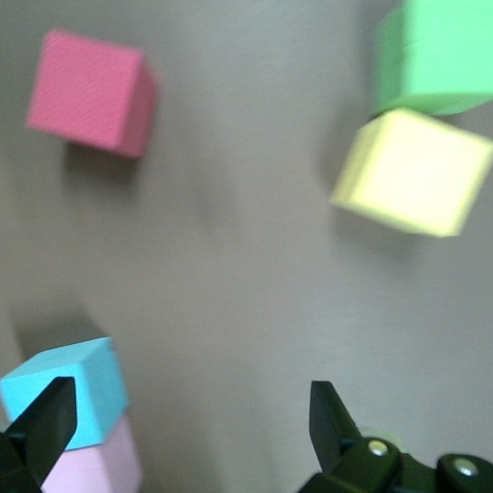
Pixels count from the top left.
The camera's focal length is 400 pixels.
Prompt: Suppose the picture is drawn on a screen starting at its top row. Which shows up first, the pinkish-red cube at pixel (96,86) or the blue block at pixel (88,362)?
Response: The pinkish-red cube

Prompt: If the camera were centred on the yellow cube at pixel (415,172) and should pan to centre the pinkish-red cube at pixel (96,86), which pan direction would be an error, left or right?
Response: Right

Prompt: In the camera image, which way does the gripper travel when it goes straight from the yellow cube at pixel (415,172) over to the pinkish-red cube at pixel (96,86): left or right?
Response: Left

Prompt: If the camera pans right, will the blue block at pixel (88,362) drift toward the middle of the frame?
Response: No

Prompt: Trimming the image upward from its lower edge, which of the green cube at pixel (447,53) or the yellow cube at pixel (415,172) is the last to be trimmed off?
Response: The green cube

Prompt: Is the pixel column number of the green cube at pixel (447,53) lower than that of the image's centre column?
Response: No

